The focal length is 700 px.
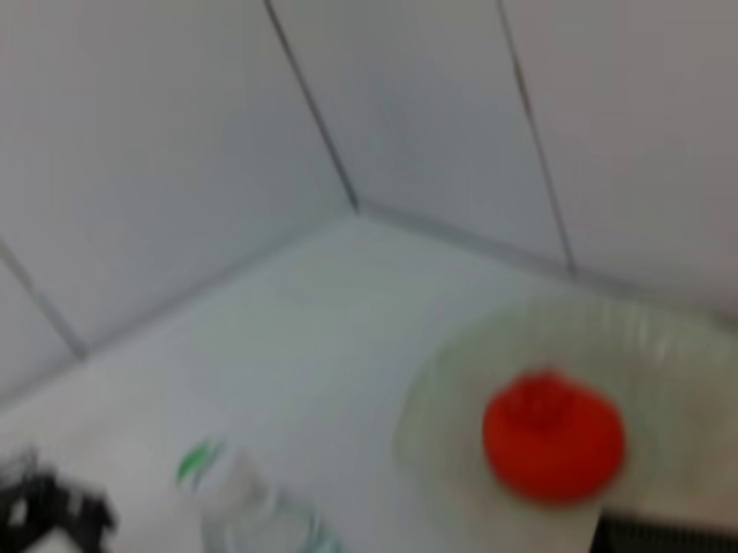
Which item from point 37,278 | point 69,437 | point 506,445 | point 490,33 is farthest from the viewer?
point 37,278

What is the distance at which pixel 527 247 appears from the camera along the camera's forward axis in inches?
26.52

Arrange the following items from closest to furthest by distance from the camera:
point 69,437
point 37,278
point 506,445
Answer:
point 506,445 → point 69,437 → point 37,278

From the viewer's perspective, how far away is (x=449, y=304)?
632mm

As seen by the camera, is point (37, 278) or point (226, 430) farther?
point (37, 278)

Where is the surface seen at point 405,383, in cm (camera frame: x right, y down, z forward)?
(2.3, 8.4, 55.9)

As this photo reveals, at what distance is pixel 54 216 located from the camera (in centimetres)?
78.8

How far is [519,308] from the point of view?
587 millimetres

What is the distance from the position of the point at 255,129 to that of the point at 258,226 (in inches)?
4.94

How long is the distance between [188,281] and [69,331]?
14.8 centimetres

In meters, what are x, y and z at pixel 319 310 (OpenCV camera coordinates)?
(-0.057, 0.033, 0.701)

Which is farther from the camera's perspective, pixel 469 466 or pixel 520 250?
pixel 520 250

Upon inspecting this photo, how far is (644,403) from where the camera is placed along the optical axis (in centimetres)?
45.8

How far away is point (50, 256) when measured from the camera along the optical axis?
0.800m

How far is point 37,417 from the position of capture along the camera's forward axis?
71.2 centimetres

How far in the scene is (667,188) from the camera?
489 millimetres

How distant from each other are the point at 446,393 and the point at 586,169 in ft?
0.672

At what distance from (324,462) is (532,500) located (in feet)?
0.525

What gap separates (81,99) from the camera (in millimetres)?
761

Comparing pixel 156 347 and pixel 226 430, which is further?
pixel 156 347

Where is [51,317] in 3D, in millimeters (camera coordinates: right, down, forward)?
(-380, 46, 823)

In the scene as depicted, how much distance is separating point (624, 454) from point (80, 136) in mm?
644

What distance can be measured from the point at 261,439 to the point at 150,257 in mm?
380
